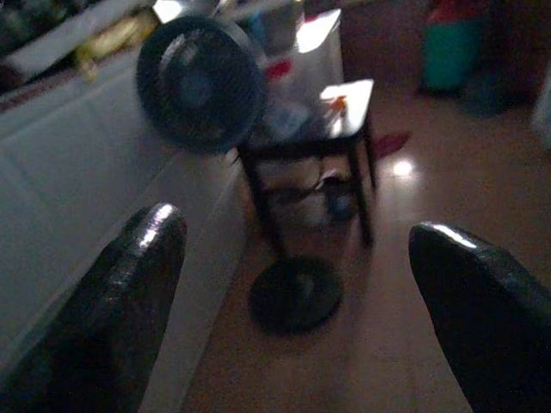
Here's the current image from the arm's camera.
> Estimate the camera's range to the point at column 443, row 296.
Roughly 8.5 cm from the viewpoint.
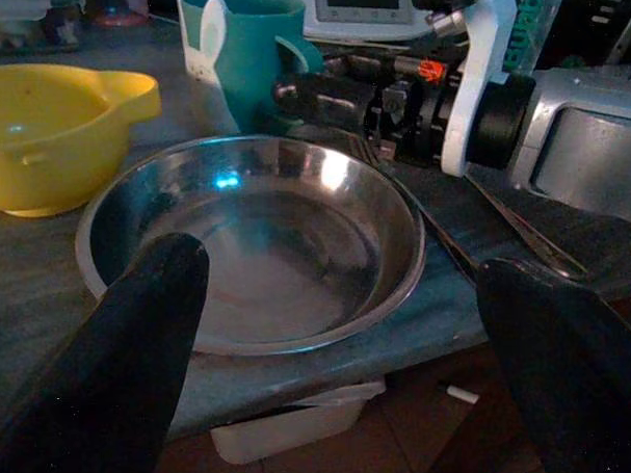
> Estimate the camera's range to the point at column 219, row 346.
Roughly 14.7 cm from the viewpoint.
